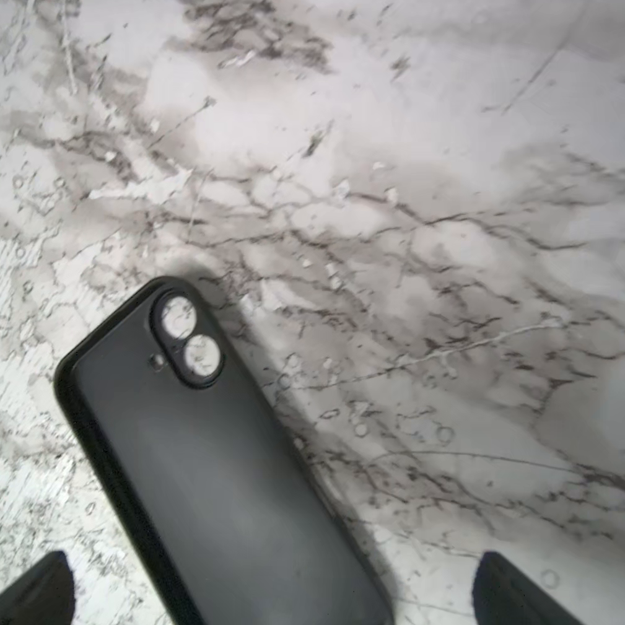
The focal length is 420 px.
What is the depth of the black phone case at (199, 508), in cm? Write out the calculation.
Real size ≈ 7.6 cm
Edges: (134, 548), (298, 450)
Size in the image = √((298 - 134)² + (548 - 450)²) = 191 px
Distance = focal length × real size / size in the image = 420 × 7.6 / 191 = 16.7 cm
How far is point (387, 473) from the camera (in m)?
0.15
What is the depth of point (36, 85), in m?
0.19
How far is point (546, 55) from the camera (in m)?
0.15
